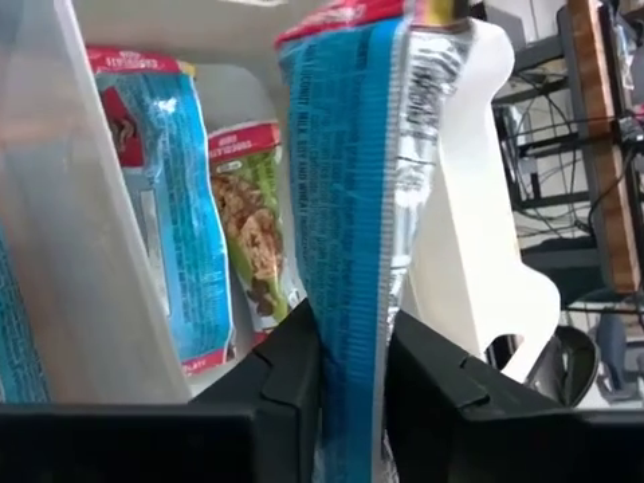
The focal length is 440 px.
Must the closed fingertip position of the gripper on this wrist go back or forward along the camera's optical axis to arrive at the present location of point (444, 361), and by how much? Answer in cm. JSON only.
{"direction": "back", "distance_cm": 3.9}

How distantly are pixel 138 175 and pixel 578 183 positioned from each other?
4.873 ft

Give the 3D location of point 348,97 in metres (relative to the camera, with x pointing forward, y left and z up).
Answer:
(0.069, -0.004, 0.023)

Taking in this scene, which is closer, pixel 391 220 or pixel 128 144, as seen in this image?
pixel 391 220

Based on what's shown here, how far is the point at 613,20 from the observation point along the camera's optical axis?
115.1 cm

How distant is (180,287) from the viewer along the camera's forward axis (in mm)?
162

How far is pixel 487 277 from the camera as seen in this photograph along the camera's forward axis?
278mm

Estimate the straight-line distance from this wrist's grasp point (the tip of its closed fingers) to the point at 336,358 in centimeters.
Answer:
3.3

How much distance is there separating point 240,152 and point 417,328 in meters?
0.126

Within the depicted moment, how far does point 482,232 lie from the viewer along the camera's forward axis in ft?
0.944

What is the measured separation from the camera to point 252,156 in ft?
0.611

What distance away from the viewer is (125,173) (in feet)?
0.512

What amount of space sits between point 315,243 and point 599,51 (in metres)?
1.352

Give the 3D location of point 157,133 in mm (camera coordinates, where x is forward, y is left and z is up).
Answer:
(157, 60, 39)

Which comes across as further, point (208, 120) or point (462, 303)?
point (462, 303)

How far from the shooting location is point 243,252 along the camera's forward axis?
18.5 centimetres

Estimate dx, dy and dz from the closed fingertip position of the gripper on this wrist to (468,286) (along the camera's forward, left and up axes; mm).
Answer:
(94, -60, -1)

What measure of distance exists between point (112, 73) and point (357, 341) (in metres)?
0.134

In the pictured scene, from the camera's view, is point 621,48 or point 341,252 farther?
point 621,48

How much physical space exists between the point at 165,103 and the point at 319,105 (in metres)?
0.107

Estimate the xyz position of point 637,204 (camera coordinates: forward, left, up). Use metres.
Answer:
(1.224, -0.888, 0.103)

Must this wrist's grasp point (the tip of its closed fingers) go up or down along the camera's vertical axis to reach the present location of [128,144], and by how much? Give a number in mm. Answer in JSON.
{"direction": "up", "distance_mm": 55}

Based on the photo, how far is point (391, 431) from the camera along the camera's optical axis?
0.084 metres

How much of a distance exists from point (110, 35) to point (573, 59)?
1.291m

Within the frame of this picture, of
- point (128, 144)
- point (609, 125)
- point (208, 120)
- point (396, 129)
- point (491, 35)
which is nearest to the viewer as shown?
point (396, 129)

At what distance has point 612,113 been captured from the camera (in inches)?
44.55

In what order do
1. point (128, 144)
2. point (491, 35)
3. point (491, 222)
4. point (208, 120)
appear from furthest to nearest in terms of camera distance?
1. point (491, 222)
2. point (491, 35)
3. point (208, 120)
4. point (128, 144)
